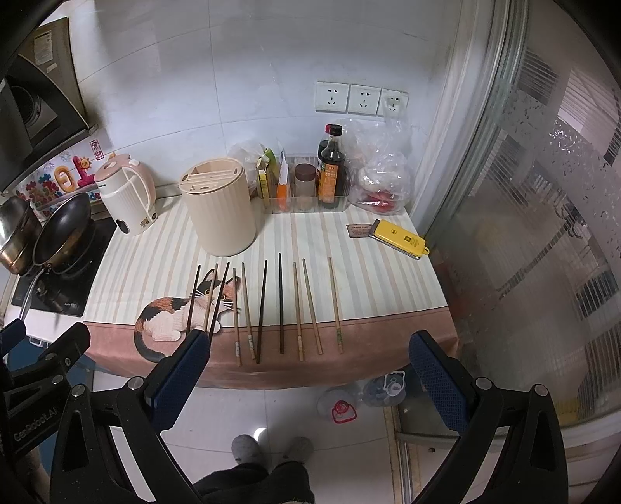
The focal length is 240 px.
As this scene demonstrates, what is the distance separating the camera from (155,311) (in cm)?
45.1

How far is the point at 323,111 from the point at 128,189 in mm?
551

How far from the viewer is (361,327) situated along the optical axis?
461mm

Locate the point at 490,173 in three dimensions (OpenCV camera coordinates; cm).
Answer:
(43.6, -21.7, 42.1)

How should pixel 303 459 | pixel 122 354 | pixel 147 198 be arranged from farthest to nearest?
1. pixel 303 459
2. pixel 147 198
3. pixel 122 354

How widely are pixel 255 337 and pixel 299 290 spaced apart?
137mm

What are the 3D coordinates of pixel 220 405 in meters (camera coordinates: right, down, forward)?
(-0.427, 0.682, 0.937)

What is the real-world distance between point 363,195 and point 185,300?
0.513m

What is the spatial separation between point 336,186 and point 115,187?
1.931ft

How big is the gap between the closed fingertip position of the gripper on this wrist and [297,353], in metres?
0.326

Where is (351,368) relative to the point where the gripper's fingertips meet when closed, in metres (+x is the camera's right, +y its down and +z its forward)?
(0.087, 0.183, 0.329)

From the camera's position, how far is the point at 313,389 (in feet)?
3.333

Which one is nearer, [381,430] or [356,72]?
[356,72]

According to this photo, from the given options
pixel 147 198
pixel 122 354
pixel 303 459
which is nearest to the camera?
pixel 122 354

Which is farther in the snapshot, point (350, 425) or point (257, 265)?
point (350, 425)

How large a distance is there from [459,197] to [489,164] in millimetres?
144

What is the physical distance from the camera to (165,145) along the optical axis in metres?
0.528

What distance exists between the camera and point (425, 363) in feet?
0.295

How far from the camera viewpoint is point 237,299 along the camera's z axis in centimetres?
48.5

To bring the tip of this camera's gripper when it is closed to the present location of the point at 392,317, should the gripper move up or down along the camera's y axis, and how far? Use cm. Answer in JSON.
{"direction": "down", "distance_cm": 7.9}

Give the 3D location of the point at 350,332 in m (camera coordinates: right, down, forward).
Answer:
(0.082, 0.138, 0.455)

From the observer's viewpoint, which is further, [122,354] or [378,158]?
[378,158]

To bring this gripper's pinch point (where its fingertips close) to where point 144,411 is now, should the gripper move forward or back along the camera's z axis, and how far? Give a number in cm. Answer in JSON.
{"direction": "back", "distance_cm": 7.8}

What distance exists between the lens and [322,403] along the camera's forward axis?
2.835 feet

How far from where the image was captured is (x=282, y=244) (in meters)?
0.573

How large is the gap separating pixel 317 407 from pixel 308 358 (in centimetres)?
65.2

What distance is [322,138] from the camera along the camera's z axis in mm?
591
